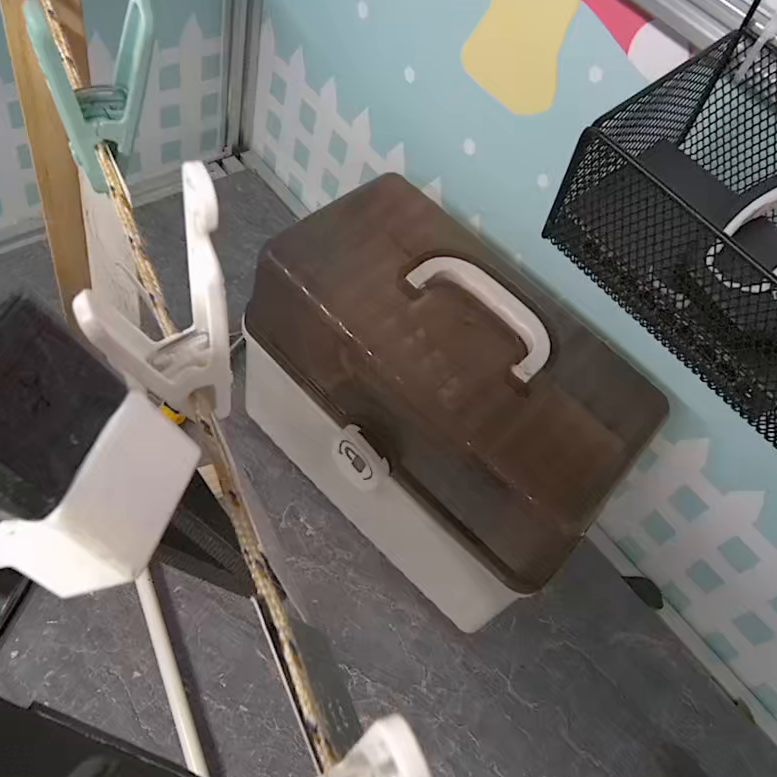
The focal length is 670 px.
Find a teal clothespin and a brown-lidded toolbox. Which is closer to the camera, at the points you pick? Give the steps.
Teal clothespin: pixel (103, 108), depth ≈ 20.7 cm
Brown-lidded toolbox: pixel (457, 412), depth ≈ 47.7 cm
Comparison: 20.7 < 47.7
Answer: teal clothespin
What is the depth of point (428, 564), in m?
0.587
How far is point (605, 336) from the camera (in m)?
0.636
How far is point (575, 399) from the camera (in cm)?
50.7
